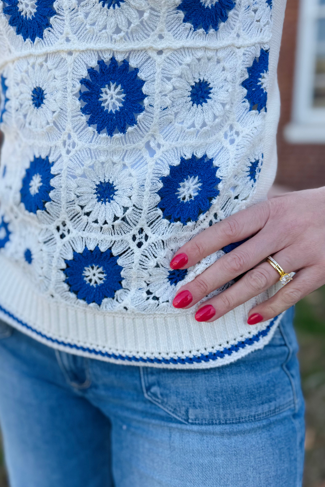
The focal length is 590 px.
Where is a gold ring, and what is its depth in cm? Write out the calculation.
Position in the image: (280, 271)
Edges: (268, 255), (288, 282)
Size in the image = sqrt((288 - 268)^2 + (282 - 255)^2) = 34 px
Real size ≈ 2.9 cm
Distance from the camera = focal length * real size / size in the image = 590 * 2.9 / 34 = 50.3 cm
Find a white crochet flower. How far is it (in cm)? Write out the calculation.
Position in the image: (39, 96)
Edges: (38, 133), (39, 58)
Size in the image = sqrt((39 - 38)^2 + (133 - 58)^2) = 75 px
Real size ≈ 6.5 cm
Distance from the camera = focal length * real size / size in the image = 590 * 6.5 / 75 = 51.1 cm
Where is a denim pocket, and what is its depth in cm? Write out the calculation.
Position in the image: (229, 387)
Edges: (148, 399), (297, 374)
Size in the image = sqrt((297 - 148)^2 + (399 - 374)^2) = 151 px
Real size ≈ 13.7 cm
Distance from the camera = focal length * real size / size in the image = 590 * 13.7 / 151 = 53.5 cm
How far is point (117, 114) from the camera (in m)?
0.489
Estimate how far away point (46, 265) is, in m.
0.536
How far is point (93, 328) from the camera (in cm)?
55.0
